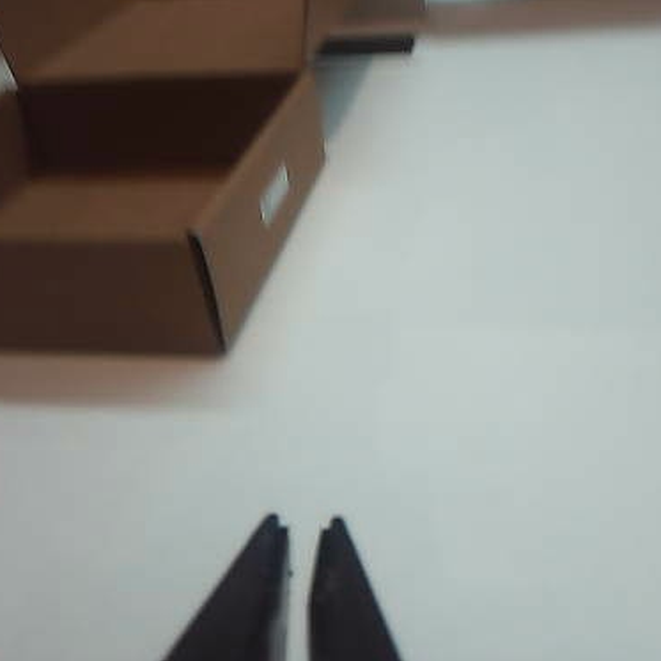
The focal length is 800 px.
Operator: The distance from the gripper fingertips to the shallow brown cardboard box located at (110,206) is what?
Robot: 42.3 cm.
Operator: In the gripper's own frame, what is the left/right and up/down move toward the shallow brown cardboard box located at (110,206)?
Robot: Left 16.2 cm and down 15.7 cm.
